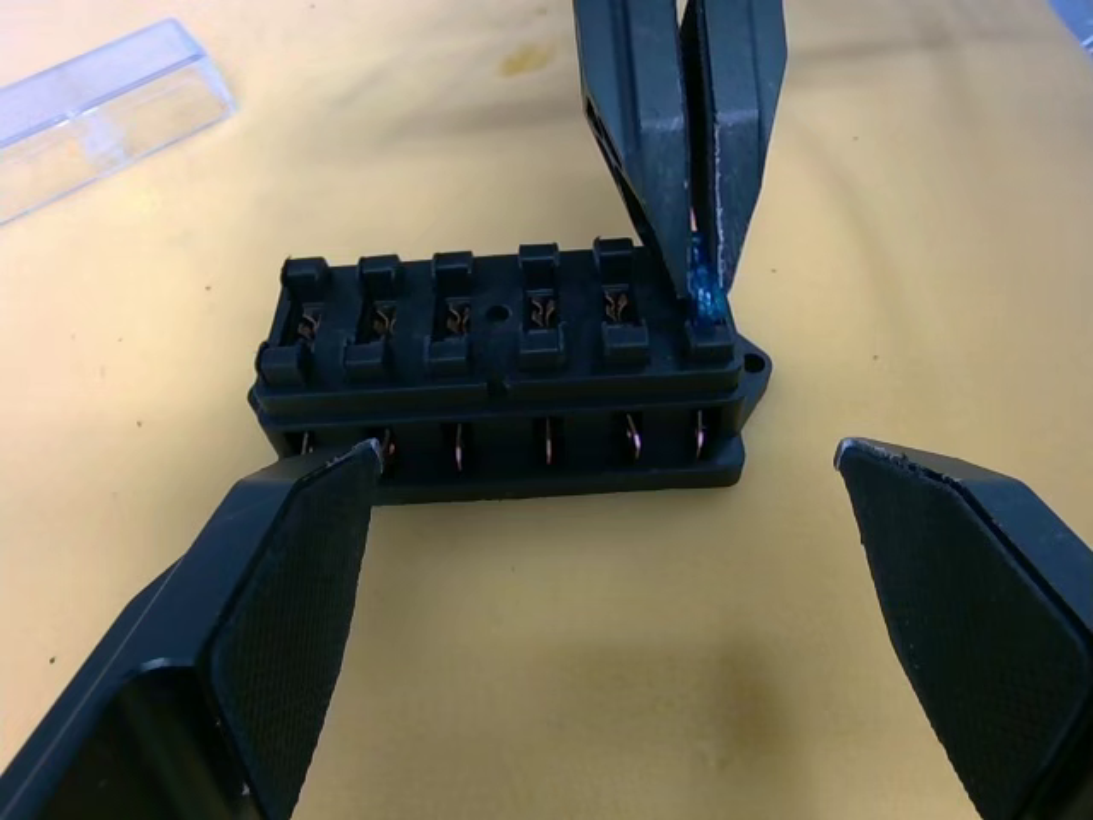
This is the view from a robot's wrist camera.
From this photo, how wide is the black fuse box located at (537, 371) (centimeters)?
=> Approx. 4.9 centimeters.
